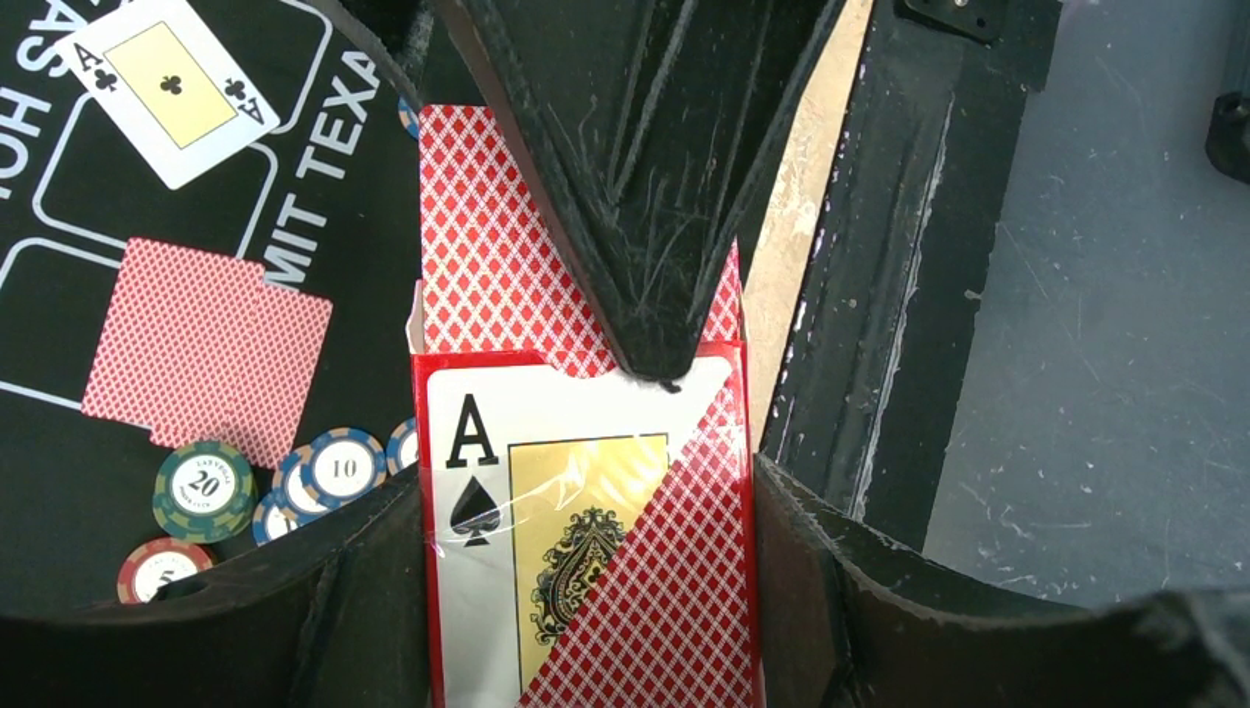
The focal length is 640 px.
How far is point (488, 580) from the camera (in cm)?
10.4
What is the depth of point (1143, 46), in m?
0.427
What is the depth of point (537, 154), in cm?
9.7
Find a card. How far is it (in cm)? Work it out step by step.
Pixel: (149, 59)
Endpoints: (116, 124), (218, 42)
Size in the image = √((218 − 116)² + (124 − 42)²) = 131 px
Physical size ≈ 6.4 cm
Distance = focal length × physical size / size in the image = 640 × 6.4 / 131 = 31.3 cm
